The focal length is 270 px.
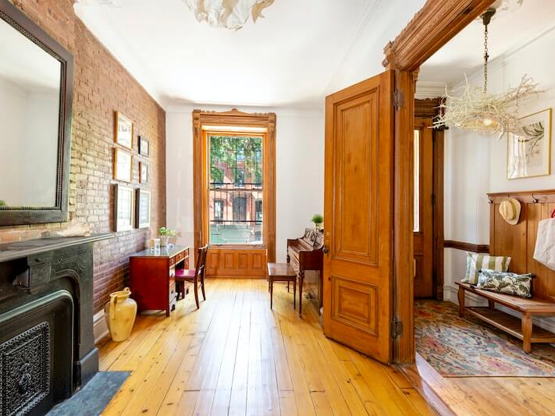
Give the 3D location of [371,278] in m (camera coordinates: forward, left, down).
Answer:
(2.55, -0.88, 0.65)

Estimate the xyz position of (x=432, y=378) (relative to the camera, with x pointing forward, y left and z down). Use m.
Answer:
(2.22, -1.25, 1.38)

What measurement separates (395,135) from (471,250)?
2.72 m

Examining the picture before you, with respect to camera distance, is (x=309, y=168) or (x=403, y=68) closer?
(x=403, y=68)

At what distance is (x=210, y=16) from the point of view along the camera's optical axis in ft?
5.16

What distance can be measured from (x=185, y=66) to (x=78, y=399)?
13.0ft

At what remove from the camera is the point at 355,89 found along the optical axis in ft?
8.89

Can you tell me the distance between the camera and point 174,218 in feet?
17.6

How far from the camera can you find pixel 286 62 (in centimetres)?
383

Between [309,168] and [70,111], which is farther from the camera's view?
[309,168]

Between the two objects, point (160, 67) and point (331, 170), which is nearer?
point (331, 170)

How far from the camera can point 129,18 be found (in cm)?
288

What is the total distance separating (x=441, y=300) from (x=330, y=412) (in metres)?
3.29

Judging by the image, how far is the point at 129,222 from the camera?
3.67m

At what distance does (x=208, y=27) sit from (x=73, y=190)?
2236 mm

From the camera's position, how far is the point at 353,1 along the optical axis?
2671mm

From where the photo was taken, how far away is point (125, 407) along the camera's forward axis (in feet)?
6.30

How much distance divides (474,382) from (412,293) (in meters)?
0.86

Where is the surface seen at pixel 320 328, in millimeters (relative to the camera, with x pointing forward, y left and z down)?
(3282, -512, 1444)

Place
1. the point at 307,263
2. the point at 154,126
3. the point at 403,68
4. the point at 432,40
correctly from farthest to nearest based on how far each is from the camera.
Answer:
the point at 154,126 → the point at 307,263 → the point at 403,68 → the point at 432,40

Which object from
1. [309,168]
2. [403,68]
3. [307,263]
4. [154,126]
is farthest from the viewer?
[309,168]

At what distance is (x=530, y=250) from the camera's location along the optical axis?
10.7 ft

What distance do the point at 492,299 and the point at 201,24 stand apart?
447 cm
